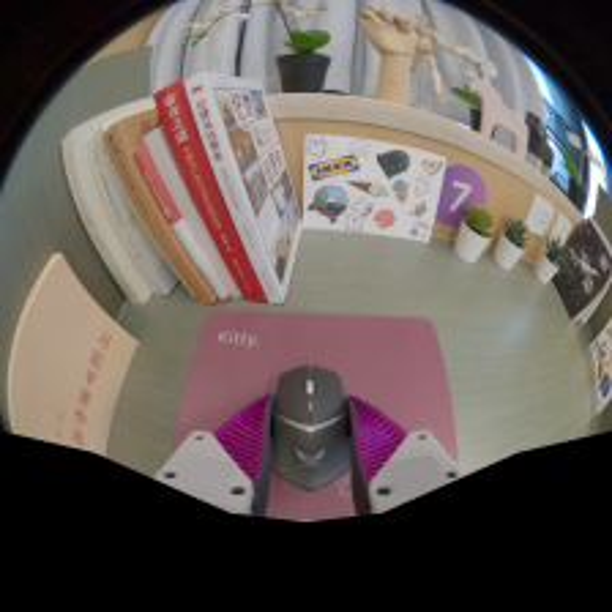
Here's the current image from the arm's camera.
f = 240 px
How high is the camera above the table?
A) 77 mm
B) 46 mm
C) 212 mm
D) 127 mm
C

